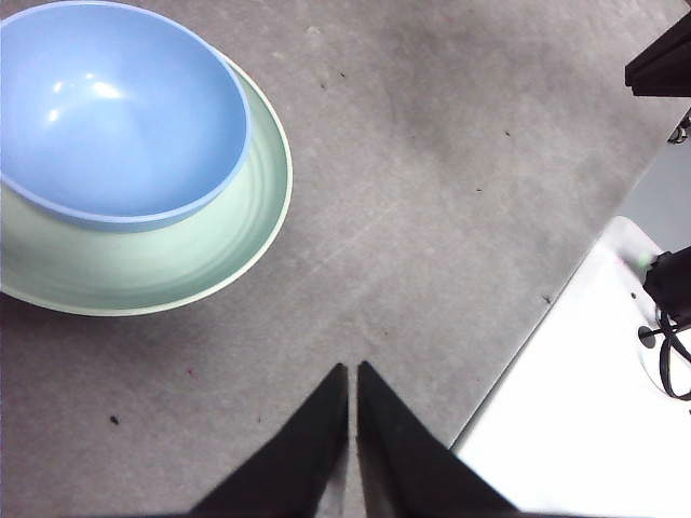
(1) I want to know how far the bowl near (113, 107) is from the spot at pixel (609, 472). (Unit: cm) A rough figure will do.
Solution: 42 cm
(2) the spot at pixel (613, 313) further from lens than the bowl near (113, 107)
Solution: Yep
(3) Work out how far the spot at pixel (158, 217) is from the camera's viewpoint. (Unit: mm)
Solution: 242 mm
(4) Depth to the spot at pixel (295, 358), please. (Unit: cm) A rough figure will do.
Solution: 30 cm
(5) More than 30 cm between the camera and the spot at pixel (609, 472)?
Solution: Yep
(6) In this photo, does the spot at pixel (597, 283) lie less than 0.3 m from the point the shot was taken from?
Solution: Nope
